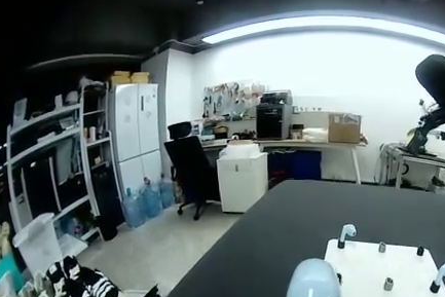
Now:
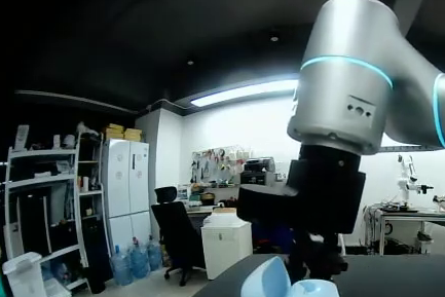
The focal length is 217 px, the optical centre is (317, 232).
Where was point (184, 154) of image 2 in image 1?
[195, 90]
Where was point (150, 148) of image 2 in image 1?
[159, 88]
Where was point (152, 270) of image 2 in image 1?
[165, 208]
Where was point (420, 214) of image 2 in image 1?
[438, 159]
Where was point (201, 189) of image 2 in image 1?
[214, 123]
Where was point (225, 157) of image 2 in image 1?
[239, 91]
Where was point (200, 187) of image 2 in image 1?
[213, 121]
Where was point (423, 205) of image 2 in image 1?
[442, 151]
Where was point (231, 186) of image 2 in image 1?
[246, 119]
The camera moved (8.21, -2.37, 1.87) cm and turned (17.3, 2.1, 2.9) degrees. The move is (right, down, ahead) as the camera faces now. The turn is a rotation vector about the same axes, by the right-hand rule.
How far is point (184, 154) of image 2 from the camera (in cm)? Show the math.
Same point in image 1: (195, 90)
Lens distortion: too large to triangulate
Estimated depth ≈ 315.0 cm
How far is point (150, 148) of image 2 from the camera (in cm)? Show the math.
Same point in image 1: (159, 88)
Lens distortion: too large to triangulate
Estimated depth ≈ 254.0 cm
